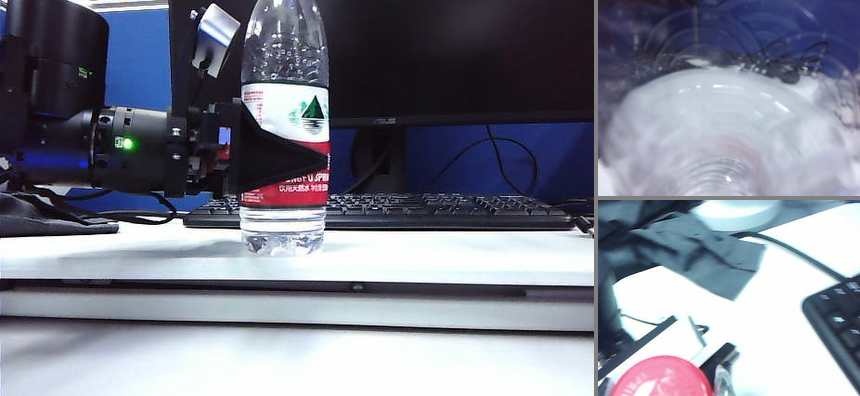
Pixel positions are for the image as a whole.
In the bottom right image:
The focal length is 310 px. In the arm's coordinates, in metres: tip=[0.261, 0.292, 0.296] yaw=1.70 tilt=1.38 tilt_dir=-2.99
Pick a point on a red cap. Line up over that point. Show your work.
Red cap: pixel (660, 388)
Spot straight below the gripper: (664, 381)
Offset right in the picture ≈ 0.001 m
Offset up in the picture ≈ -0.003 m
Picture right, in the arm's axes = (cos(yaw), sin(yaw)) = (cos(1.70), sin(1.70)) = (-0.129, 0.992)
Picture up, in the arm's axes = (-sin(yaw), cos(yaw)) = (-0.992, -0.129)
Move = offset right × picture right + offset up × picture up = 0.001 × (-0.129, 0.992) + (-0.003) × (-0.992, -0.129) = (0.003, 0.001) m
Goal = tip + move = (0.261, 0.292) + (0.003, 0.001) = (0.264, 0.293) m
Length of the move = √(0.003² + 0.001²) = 0.003 m
Lined up before moving (within 0.02 m)? 0.003 < 0.02, so yes
